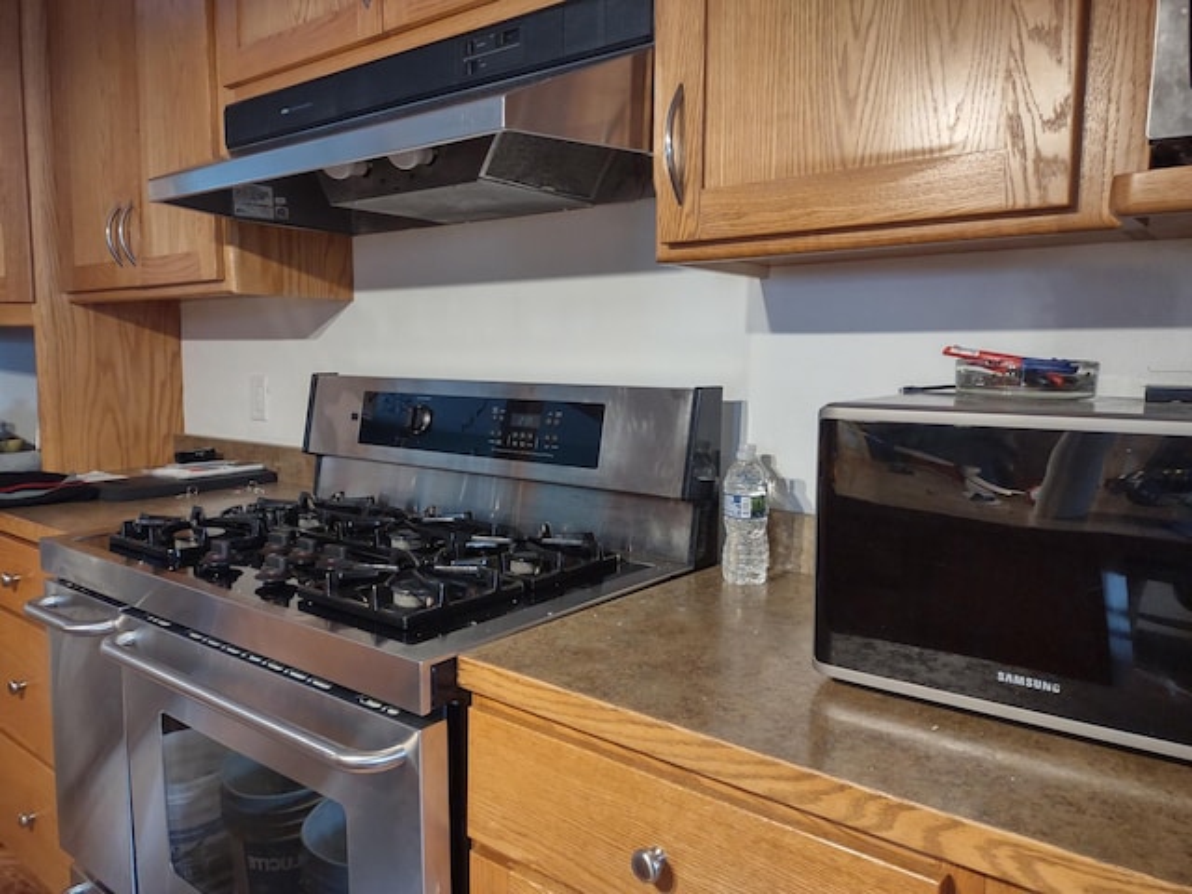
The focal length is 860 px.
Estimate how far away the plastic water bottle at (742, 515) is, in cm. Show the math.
Edges: (746, 444), (745, 586)
Actual span ≈ 20.0 cm
Span in the image = √((746 − 745)² + (586 − 444)²) = 142 px
Distance from the camera = focal length × actual span ÷ span in the image = 860 × 20.0 ÷ 142 = 121.1 cm
